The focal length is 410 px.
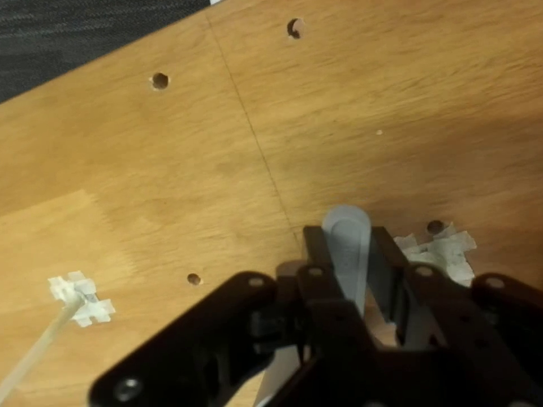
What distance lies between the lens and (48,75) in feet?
3.327

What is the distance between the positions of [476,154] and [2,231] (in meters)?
0.313

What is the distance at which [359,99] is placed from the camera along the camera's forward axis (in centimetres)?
21.3

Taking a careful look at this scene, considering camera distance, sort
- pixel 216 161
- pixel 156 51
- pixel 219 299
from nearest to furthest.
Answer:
pixel 219 299
pixel 156 51
pixel 216 161

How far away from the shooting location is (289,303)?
0.120 metres

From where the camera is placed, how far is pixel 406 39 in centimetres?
19.8

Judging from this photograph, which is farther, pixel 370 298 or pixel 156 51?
pixel 370 298

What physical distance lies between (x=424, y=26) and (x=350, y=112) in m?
0.051

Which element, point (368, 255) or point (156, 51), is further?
point (156, 51)

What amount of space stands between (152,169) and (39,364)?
0.228m

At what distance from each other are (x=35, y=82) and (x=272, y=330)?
1.131 metres

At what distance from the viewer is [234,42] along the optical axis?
0.213 metres

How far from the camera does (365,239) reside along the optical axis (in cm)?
16.6

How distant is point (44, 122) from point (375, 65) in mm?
196

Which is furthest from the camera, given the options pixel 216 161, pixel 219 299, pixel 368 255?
pixel 216 161

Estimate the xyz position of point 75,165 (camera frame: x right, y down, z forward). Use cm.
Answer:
(-12.4, -2.4, 26.2)

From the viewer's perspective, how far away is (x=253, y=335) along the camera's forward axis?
11.8 centimetres

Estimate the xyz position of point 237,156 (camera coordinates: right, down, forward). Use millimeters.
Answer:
(-20, -27, 239)

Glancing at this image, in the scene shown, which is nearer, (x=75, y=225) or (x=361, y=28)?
(x=361, y=28)

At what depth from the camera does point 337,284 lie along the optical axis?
12.2 centimetres

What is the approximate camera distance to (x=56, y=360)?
13.73 inches

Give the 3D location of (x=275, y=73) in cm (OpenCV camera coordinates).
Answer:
(0.2, -6.7, 21.5)

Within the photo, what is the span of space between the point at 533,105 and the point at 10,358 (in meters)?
0.427
